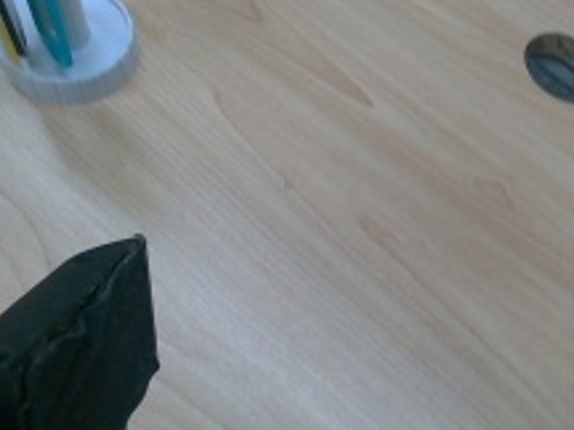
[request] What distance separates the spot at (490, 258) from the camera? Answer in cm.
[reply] approx. 25.6cm
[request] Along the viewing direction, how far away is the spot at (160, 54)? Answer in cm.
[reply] approx. 28.4cm
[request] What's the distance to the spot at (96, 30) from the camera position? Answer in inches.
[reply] approx. 10.6in
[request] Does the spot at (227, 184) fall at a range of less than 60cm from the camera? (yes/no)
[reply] yes
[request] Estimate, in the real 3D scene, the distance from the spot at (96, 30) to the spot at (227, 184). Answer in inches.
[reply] approx. 3.6in
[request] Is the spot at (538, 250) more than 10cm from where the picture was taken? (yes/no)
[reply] yes
